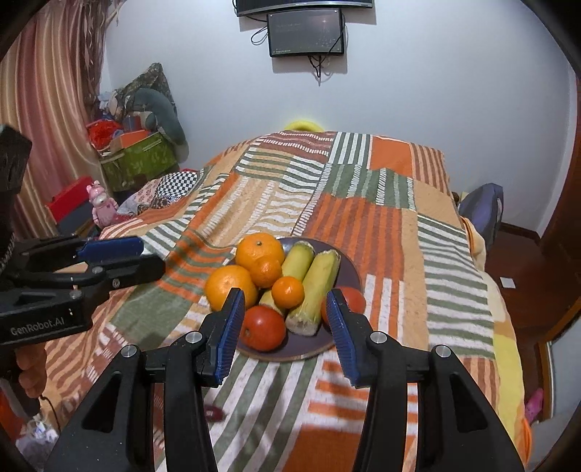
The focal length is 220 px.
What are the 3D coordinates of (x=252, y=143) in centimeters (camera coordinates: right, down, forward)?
(-8.3, -25.4, 54.5)

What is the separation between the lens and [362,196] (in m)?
0.41

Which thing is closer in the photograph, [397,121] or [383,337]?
[383,337]

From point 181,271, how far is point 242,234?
0.405ft

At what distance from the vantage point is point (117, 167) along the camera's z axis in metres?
1.15

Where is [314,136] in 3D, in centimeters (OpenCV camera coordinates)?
(8.3, -28.7, 56.8)

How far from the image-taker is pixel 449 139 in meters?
0.95

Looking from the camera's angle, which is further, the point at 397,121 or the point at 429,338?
the point at 397,121

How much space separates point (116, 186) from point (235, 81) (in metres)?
1.10

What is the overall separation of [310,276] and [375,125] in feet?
3.83

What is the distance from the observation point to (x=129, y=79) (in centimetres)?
111.7

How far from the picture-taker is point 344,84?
0.97m

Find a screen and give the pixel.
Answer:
(305, 33)

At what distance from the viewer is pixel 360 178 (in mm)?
463

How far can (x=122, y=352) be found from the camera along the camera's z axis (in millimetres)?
58

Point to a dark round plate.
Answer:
(350, 270)

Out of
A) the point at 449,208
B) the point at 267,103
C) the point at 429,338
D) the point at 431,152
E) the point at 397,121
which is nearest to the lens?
the point at 429,338

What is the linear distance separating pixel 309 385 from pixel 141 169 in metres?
1.53

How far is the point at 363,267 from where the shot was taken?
0.30 metres
